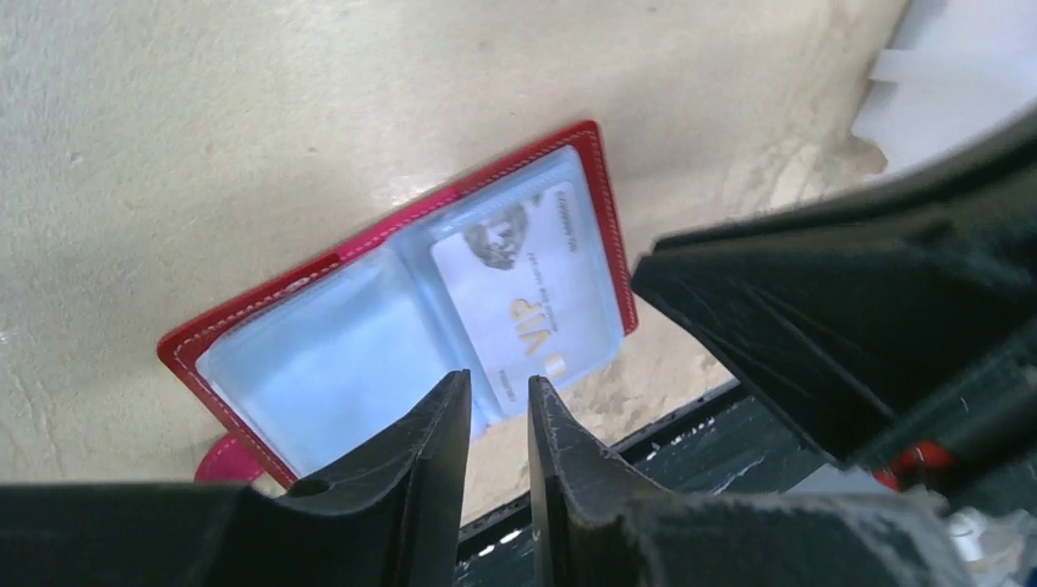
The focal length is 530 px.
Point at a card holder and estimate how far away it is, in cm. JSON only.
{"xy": [477, 286], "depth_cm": 18.6}
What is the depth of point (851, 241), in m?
0.126
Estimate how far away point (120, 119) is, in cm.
12.7
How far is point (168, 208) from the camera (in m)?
0.140
